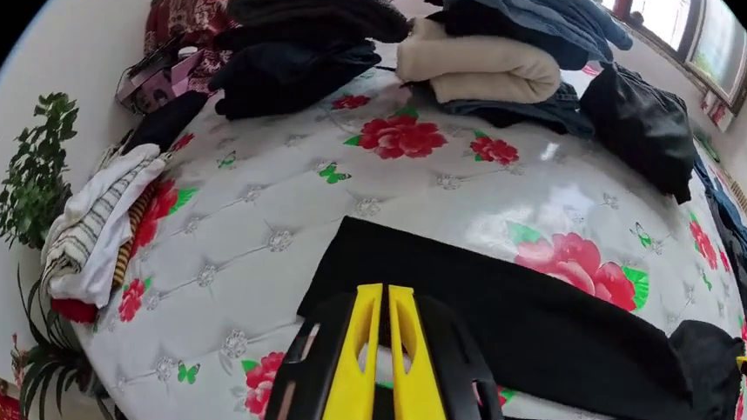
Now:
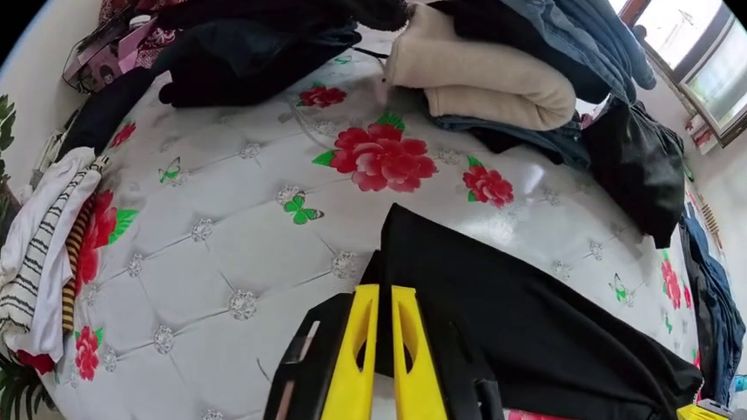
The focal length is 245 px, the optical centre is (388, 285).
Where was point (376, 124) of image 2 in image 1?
[394, 115]
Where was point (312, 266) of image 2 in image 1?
[340, 210]
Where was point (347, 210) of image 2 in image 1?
[371, 171]
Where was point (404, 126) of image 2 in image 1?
[418, 114]
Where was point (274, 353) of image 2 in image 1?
[301, 275]
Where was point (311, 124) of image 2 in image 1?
[342, 120]
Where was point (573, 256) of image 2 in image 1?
[587, 205]
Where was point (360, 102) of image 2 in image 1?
[382, 103]
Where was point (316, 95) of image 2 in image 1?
[345, 101]
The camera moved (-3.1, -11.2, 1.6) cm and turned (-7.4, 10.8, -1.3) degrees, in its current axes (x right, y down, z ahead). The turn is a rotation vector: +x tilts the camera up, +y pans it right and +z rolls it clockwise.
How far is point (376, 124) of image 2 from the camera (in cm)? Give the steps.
Match in image 1: (394, 115)
Lens distortion: too large to triangulate
Depth: about 31.9 cm
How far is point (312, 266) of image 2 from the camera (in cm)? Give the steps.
Match in image 1: (340, 210)
Lens distortion: small
Without the rotation = (340, 210) rotated by (7.4, -10.8, 1.3) degrees = (288, 166)
Parallax in y = 166 - 266 = -100 px
Pixels from centre = 166 - 285 = -119 px
Depth = (focal length * move down - pixels from centre * move ahead) / parallax = (245 * (-11.2) - (-119) * 1.6) / (-100) = (-2744 - (-190.4)) / (-100) = -2553.6 / (-100) = 25.5 cm
